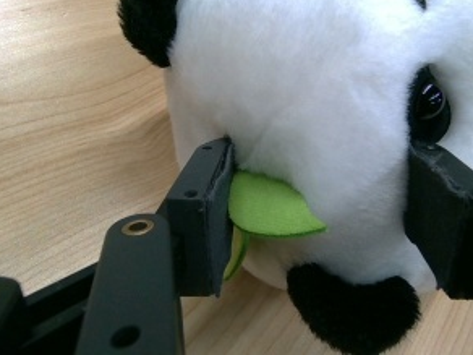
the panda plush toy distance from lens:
8.7 cm
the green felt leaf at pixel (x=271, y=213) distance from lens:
8.6 cm
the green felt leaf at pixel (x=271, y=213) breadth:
2.0 cm
